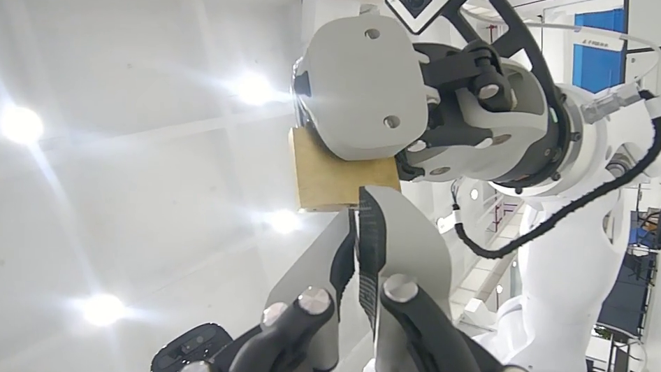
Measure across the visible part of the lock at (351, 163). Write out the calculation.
Physical size ≈ 4.3 cm
Edges: (295, 172), (393, 158)
Size in the image = sqrt((393 - 295)^2 + (172 - 158)^2) = 99 px
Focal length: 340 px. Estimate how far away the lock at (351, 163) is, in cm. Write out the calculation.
Depth = focal length * physical size / size in the image = 340 * 4.3 / 99 = 14.8 cm
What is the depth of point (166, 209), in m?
2.75
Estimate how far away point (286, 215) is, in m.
3.58
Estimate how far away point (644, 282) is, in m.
3.70
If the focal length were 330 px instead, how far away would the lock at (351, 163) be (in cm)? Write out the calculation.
Depth = focal length * physical size / size in the image = 330 * 4.3 / 99 = 14.3 cm
